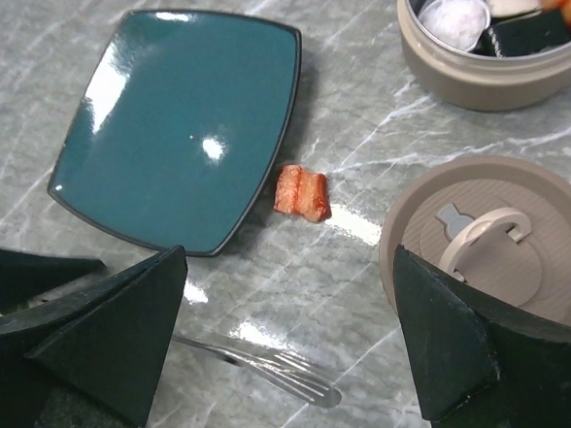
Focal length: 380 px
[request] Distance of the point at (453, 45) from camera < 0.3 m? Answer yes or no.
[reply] yes
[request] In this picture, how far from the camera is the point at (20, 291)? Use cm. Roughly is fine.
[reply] 27 cm
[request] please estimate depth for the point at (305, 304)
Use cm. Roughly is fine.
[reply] 24 cm
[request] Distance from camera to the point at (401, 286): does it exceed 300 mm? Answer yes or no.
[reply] no
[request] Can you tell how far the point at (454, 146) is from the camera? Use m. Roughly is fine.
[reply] 0.24 m
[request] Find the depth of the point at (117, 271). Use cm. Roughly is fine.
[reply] 30 cm
